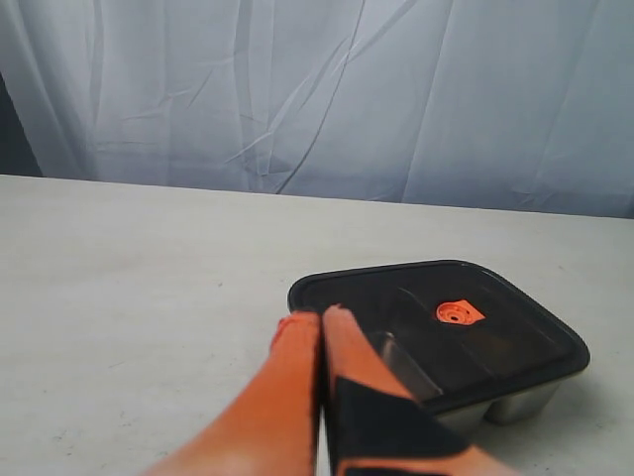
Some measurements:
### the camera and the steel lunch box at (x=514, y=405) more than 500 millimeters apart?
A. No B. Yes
A.

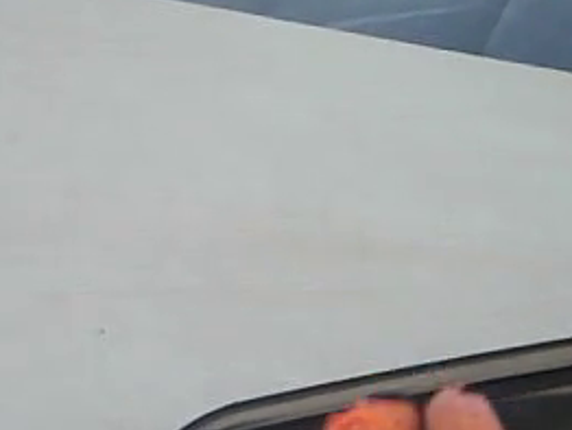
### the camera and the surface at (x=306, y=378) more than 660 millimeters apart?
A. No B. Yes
A.

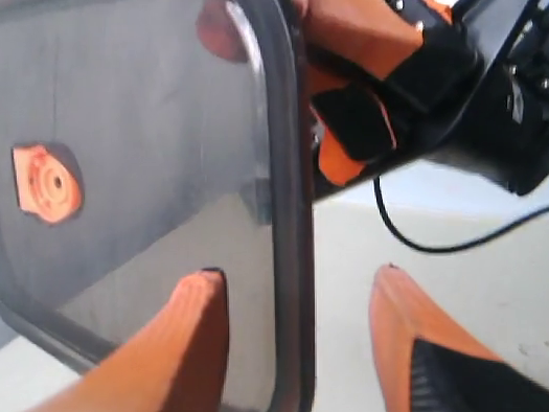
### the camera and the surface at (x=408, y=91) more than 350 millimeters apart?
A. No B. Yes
A.

